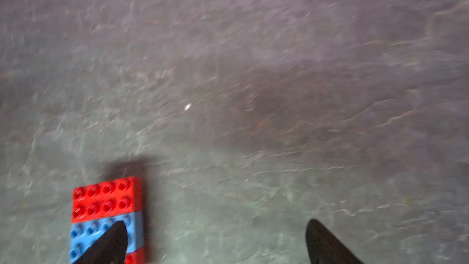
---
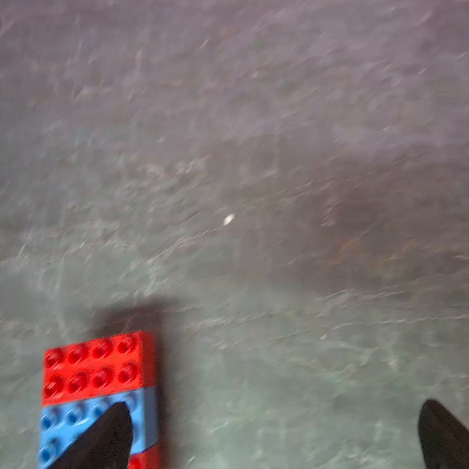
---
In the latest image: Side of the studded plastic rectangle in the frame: left.
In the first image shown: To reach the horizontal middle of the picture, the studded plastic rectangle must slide right.
